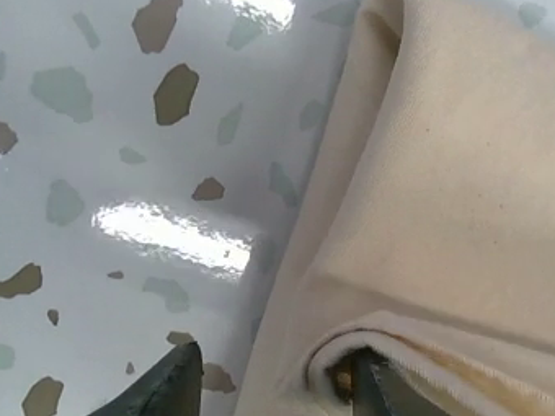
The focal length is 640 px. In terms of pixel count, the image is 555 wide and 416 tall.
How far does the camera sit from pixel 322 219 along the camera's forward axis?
216 mm

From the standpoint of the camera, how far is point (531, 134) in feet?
0.717

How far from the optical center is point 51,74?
7.72 inches

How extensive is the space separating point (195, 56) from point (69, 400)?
0.130 m

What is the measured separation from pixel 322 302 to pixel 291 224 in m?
0.044

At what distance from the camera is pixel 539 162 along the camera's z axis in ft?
0.728

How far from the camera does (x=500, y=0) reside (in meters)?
0.229

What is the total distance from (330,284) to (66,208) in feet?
0.291

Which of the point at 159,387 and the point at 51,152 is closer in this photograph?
the point at 159,387

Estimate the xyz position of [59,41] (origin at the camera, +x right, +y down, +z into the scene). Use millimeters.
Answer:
(-64, -49, 194)

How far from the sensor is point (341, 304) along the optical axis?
20.0 centimetres

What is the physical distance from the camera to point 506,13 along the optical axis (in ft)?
0.760

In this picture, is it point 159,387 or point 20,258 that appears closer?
point 159,387

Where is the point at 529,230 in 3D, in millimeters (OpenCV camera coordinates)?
(92, 8, 227)

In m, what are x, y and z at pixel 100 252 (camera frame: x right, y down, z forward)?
(-0.059, 0.015, 0.217)

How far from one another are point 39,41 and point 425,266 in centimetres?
13.9

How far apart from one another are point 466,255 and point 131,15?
0.135m

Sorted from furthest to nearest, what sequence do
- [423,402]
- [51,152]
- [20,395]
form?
[20,395] → [51,152] → [423,402]

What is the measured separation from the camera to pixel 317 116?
0.224 meters

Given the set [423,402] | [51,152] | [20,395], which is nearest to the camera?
[423,402]

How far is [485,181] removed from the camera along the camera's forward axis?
8.44 inches

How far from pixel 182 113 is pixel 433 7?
0.086 m

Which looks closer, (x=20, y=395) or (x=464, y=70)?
(x=464, y=70)
